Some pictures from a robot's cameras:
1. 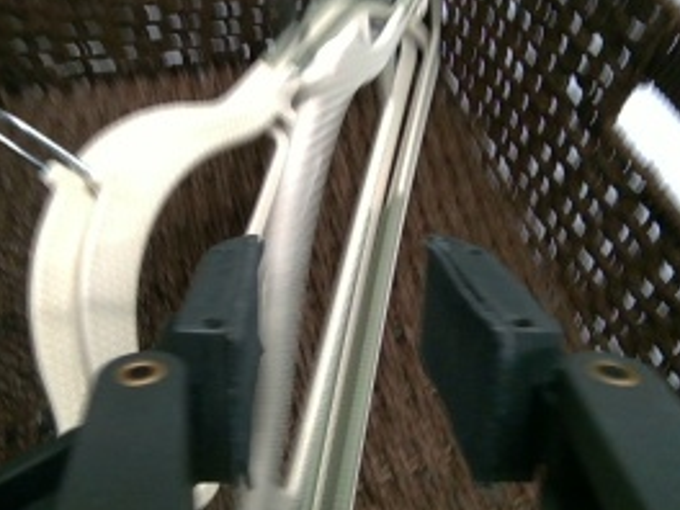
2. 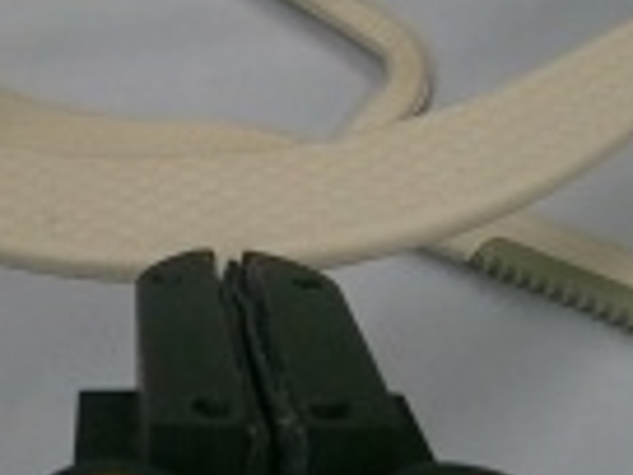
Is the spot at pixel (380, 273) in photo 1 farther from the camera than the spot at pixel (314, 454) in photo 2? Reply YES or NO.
YES
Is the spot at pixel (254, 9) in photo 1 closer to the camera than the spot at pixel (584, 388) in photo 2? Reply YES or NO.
NO
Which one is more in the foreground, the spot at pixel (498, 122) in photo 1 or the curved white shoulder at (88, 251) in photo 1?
curved white shoulder at (88, 251) in photo 1
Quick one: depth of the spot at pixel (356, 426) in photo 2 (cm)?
7.6
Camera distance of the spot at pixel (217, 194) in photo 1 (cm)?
26.7
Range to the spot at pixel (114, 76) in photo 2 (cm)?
18.2
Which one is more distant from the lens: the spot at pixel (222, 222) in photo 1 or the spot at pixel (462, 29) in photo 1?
spot at pixel (462, 29) in photo 1
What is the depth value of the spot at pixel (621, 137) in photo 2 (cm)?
11.0
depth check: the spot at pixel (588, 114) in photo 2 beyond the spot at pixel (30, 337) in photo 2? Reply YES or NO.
NO
